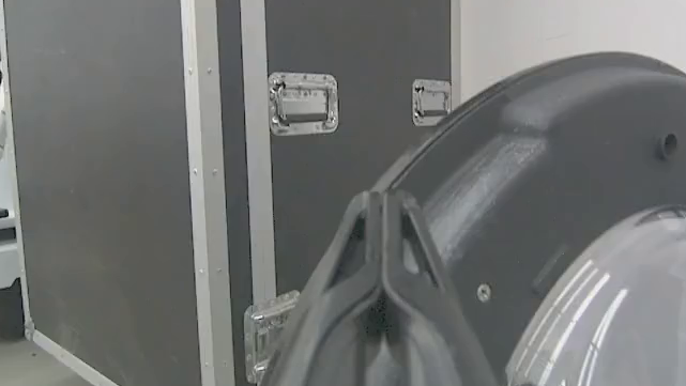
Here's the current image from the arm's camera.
<question>Depth reading at the point at (550, 226) in cm? No need to be exact.</question>
<answer>Its depth is about 21cm.</answer>
<question>Compute the depth of the point at (130, 346) in camera coordinates. Measure in cm. No need to be exact.</question>
<answer>About 84cm.</answer>
<question>In terms of distance from the camera, does the point at (499, 271) exceed the point at (229, 383)?</question>
<answer>No.</answer>
<question>What's the distance from my viewpoint to the point at (213, 265) in cm? No need to be exact.</question>
<answer>It's about 64cm away.</answer>
<question>Find the real distance, not the image one, between the point at (539, 90) and the point at (213, 265). Measure in cm. No need to be exact.</question>
<answer>50cm or so.</answer>
